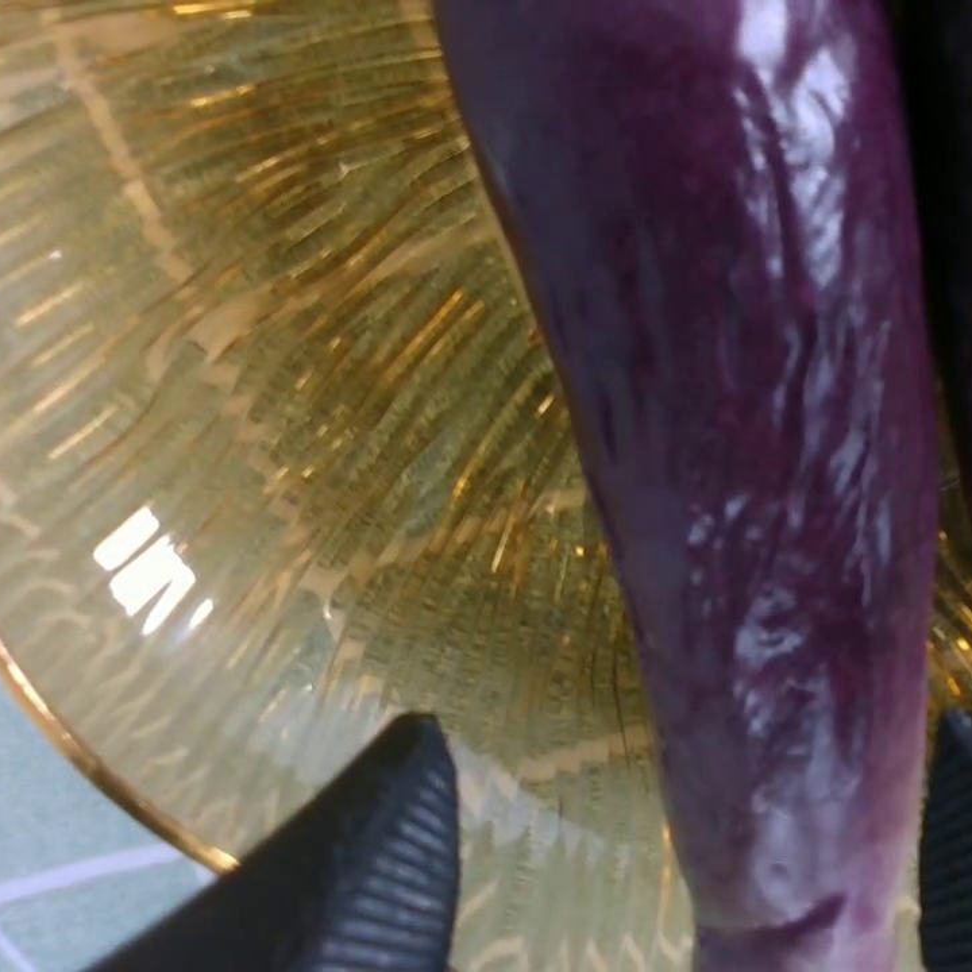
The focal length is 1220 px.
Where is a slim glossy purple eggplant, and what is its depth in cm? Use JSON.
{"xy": [726, 470], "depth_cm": 11.8}
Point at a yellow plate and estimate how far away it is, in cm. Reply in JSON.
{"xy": [155, 281], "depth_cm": 15.9}
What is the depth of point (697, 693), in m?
0.132
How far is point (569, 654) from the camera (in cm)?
18.1
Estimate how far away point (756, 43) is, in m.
0.100
